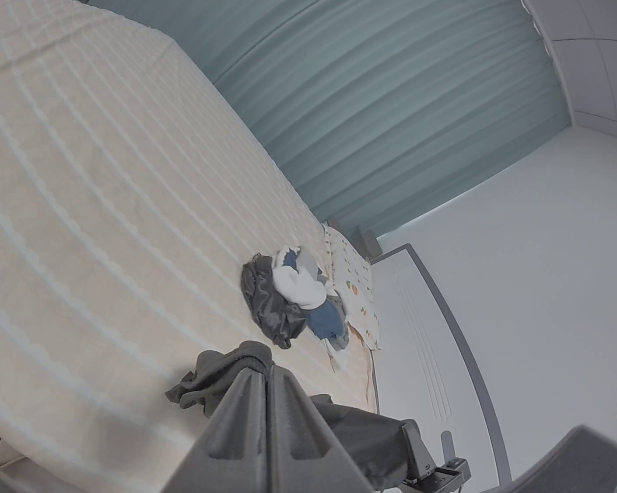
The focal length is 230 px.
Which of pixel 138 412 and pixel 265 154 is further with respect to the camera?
pixel 265 154

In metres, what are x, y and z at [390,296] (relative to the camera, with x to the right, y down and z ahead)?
(0.481, 0.282, 1.295)

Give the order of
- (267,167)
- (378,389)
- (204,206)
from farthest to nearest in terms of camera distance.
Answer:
(267,167)
(378,389)
(204,206)

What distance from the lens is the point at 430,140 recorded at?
1505mm

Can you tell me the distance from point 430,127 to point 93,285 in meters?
1.924

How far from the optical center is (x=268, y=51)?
4.002ft

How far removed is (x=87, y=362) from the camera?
0.521 feet

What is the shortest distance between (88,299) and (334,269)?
1.002m

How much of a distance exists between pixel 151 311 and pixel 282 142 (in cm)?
152.8

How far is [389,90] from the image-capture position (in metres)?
1.347

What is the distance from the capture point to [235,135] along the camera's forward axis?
3.100ft

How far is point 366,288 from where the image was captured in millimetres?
1257

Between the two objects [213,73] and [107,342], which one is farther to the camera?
[213,73]

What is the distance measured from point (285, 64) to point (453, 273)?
1631 mm

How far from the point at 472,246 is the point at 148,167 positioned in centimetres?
156.9

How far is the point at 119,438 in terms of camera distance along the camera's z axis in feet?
0.473

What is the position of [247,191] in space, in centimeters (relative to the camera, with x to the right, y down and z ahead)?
(-20.7, -19.2, 75.7)

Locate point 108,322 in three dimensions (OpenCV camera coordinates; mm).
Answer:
(-243, 95, 203)

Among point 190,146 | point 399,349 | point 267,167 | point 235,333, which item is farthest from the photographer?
point 267,167

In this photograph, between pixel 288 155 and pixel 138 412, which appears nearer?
pixel 138 412

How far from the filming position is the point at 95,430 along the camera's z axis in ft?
0.416

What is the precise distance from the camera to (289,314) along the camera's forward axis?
0.507 meters

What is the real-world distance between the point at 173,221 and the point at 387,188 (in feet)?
5.328
